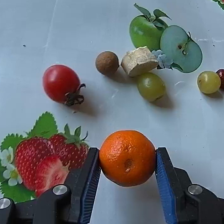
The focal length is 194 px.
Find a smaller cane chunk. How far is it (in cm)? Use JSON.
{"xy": [139, 61], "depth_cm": 16.0}
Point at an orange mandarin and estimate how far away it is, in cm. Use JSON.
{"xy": [127, 157], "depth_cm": 10.6}
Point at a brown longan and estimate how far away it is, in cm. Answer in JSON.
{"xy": [107, 63], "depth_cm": 16.2}
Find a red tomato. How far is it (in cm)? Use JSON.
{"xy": [60, 83], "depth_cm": 13.8}
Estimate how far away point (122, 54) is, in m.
0.188
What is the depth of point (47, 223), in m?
0.056
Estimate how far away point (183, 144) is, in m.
0.168
